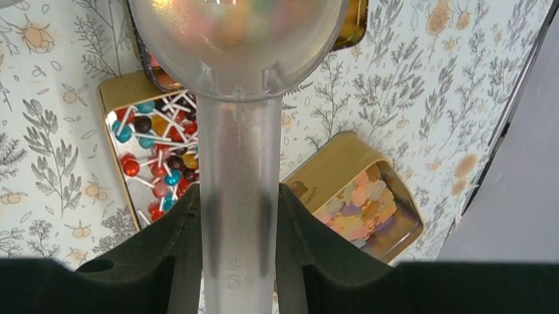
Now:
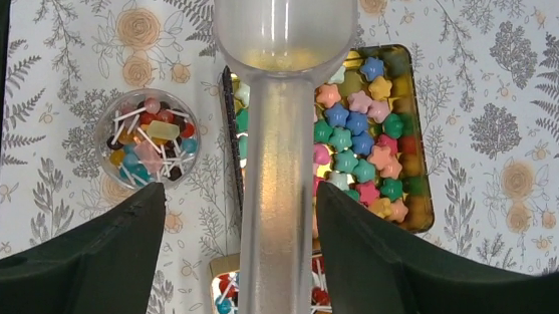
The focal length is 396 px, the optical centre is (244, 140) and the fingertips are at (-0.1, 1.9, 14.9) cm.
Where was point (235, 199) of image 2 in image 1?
[124, 4]
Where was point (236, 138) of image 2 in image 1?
out of view
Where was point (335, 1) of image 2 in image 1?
out of view
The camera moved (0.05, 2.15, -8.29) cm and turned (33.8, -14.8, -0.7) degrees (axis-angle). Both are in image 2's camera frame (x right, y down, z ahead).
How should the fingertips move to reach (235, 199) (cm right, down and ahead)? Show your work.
Same point in image 1: (124, 4)
Lens distortion: small
With the camera's turn undone = (124, 4) rotated by (-33.8, 14.8, 0.7) degrees = (234, 246)
Parallax in y = 246 - 199 = 47 px
Pixels from centre = 246 - 140 = 106 px
Depth = (focal length · move down - pixels from centre · move ahead) / parallax = (396 · 2.15 - 106 · (-8.29)) / 47 = (851.4 - (-878.74)) / 47 = 1730.14 / 47 = 36.8 cm
Right of the camera = (x - centre x) · depth / focal length = (235 - 244) · 36.8 / 396 = -0.8 cm
Down from the camera = (y - centre y) · depth / focal length = (199 - 140) · 36.8 / 396 = 5.5 cm
From the fingertips = (right, down, depth) - fingertips = (-0.8, 5.5, 36.8) - (-0.1, 1.9, 14.9) = (-0.7, 3.6, 21.9) cm
Would closing now pinch that exact spot? no
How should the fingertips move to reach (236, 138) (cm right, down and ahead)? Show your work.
Same point in image 1: out of view, so can't triangulate
Estimated depth ≈ 35.2 cm
Right of the camera = (x - centre x) · depth / focal length = (236 - 244) · 35.2 / 396 = -0.7 cm
Down from the camera = (y - centre y) · depth / focal length = (138 - 140) · 35.2 / 396 = -0.2 cm
From the fingertips = (right, down, depth) - fingertips = (-0.7, -0.2, 35.2) - (-0.1, 1.9, 14.9) = (-0.6, -2.1, 20.3) cm
Would closing now pinch that exact spot? no
